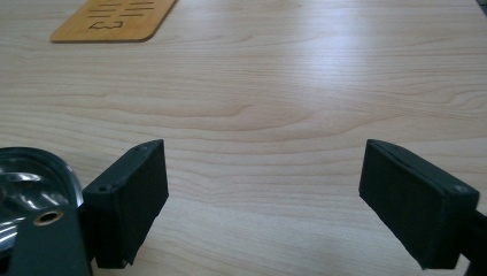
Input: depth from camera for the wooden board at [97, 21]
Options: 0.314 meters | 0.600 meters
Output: 0.314 meters
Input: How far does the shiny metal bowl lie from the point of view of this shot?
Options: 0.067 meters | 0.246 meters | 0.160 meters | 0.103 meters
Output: 0.160 meters
